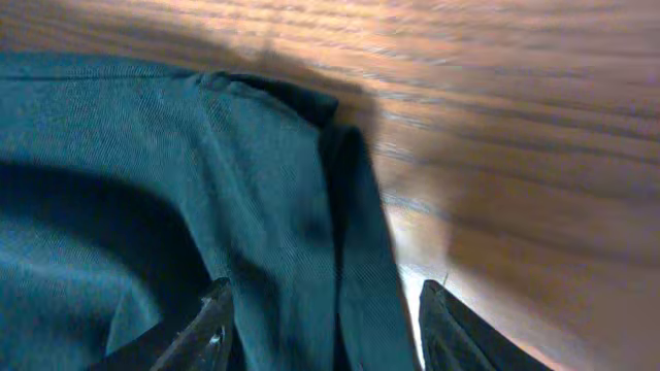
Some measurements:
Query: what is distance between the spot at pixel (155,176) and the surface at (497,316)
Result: about 0.154 meters
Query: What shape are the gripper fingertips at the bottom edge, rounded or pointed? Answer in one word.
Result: Rounded
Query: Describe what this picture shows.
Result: A folded dark teal cloth lies on a brown wood-look surface, with two black gripper fingers reaching in from the bottom edge.
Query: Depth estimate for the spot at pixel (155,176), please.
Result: about 0.160 meters
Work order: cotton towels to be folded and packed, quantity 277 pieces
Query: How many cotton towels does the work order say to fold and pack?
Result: The work order says to fold and pack 277 pieces.
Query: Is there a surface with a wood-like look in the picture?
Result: Yes, the surface in the picture looks like brown wood.
